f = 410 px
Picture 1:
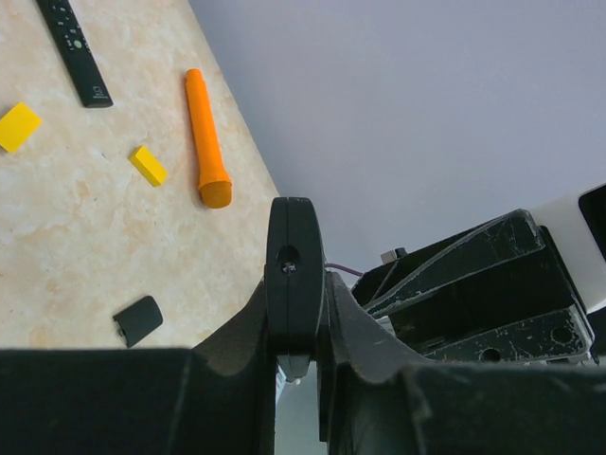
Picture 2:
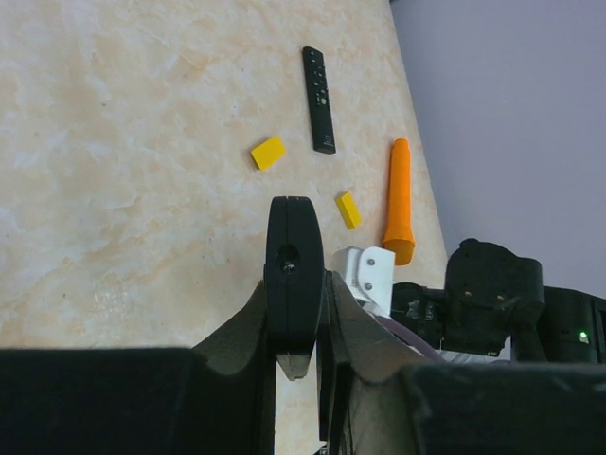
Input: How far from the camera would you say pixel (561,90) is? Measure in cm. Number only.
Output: 72.4
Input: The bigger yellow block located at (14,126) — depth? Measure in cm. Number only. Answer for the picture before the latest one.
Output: 37.6
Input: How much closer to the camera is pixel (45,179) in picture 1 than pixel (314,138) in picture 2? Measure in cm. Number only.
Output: 15.9
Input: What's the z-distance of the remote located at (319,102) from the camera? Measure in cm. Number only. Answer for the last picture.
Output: 57.3
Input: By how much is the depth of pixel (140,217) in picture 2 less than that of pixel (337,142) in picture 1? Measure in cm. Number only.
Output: 47.8
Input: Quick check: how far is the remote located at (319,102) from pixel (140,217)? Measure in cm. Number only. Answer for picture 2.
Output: 31.7
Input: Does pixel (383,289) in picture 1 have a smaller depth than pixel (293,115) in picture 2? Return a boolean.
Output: true
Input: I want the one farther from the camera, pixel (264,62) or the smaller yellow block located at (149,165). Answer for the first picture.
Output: pixel (264,62)
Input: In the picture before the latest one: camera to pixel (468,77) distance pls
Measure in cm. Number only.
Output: 72.2
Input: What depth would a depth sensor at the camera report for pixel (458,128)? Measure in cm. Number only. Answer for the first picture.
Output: 76.2
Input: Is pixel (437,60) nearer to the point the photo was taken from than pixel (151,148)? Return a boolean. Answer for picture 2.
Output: false
